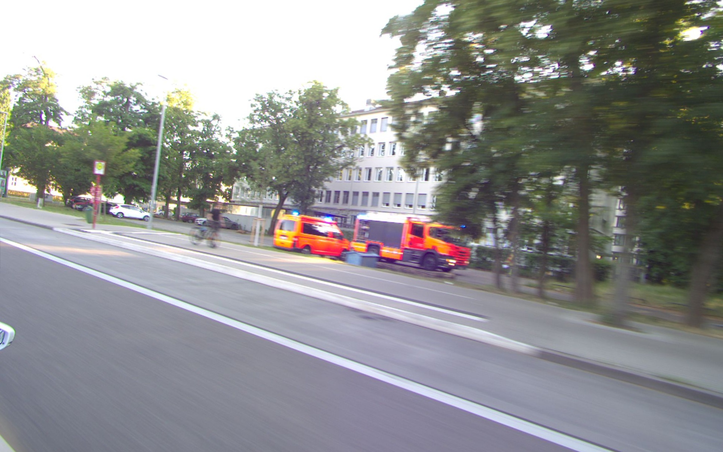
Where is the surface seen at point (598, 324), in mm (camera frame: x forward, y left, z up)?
(8677, -5509, -1980)

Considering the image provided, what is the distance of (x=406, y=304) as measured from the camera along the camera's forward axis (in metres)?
8.13

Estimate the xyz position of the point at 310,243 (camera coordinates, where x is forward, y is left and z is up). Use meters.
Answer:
(19.61, 2.77, -0.39)

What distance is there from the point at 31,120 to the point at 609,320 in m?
59.9

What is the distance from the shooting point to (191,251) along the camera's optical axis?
13.1 m

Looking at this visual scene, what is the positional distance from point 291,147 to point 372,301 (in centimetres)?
3483

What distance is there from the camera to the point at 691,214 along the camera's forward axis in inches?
667

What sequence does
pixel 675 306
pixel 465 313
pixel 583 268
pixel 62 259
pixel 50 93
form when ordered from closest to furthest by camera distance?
pixel 465 313
pixel 62 259
pixel 583 268
pixel 675 306
pixel 50 93

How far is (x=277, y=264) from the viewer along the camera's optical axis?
12135 millimetres

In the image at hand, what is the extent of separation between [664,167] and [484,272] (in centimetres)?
2023

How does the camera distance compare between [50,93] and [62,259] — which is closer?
[62,259]

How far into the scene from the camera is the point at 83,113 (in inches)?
1982

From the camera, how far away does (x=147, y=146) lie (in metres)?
41.0

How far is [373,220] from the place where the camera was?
24900 millimetres

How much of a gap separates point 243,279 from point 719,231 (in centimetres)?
1276

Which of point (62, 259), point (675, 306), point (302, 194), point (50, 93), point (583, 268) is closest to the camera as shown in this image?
point (62, 259)

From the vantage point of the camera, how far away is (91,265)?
28.6 ft

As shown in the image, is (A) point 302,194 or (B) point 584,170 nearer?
(B) point 584,170

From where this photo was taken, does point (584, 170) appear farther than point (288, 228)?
No

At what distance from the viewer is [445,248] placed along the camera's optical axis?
21.5 m

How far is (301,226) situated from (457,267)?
9293 mm

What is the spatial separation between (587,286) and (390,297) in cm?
757

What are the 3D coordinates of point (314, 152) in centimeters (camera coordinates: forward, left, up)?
(3970, 518, 859)
